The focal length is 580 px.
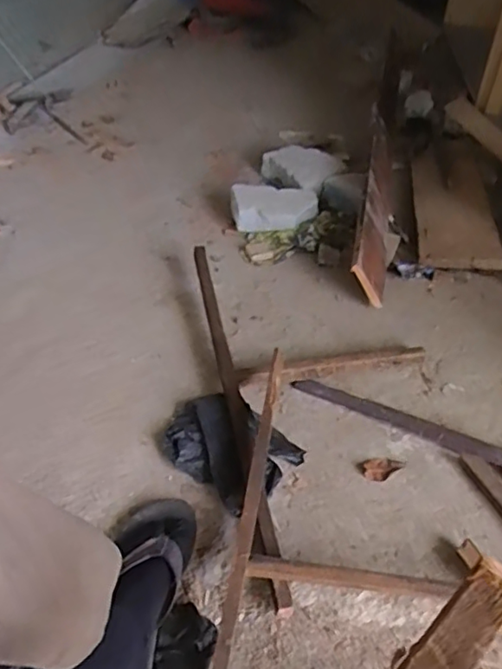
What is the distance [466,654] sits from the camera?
30.1 centimetres

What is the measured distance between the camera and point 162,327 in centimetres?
115.7

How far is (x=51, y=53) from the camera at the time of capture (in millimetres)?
2222

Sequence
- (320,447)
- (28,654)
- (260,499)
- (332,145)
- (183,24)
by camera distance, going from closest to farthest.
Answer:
(28,654)
(260,499)
(320,447)
(332,145)
(183,24)

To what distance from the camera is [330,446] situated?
0.95 meters

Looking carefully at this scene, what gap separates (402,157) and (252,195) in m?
0.58

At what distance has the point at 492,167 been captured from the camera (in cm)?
165.9

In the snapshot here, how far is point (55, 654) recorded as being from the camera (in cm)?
56.0

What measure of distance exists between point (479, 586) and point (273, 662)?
541 millimetres

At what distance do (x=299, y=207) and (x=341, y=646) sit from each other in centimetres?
94.6

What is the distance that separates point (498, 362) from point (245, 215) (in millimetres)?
651

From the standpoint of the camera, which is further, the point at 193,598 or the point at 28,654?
the point at 193,598

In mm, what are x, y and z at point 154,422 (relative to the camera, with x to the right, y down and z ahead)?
(-161, 149, 984)

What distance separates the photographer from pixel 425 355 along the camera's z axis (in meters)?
1.09

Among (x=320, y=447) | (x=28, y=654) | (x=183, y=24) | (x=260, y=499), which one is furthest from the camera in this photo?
(x=183, y=24)

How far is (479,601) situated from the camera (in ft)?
0.98

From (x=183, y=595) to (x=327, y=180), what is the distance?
1064mm

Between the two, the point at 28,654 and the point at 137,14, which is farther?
the point at 137,14

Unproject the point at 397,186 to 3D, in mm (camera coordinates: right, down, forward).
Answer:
(400, -402, 1588)

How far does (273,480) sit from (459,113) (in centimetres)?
138.9

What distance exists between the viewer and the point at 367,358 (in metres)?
1.07

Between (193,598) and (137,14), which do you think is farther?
(137,14)

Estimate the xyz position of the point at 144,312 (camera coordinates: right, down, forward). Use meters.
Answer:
(-0.215, -0.043, 1.199)
